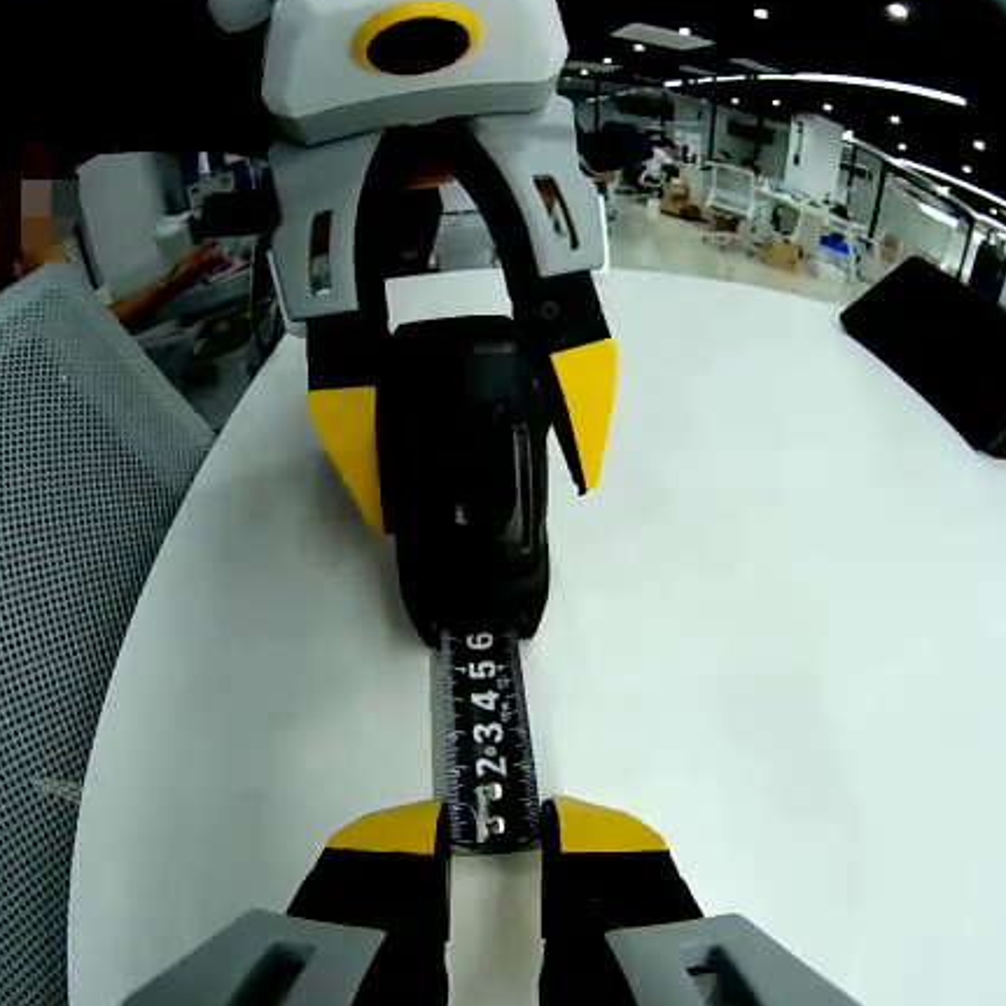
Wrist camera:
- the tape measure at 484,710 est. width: 2.3 centimetres
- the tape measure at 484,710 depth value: 13.3 centimetres
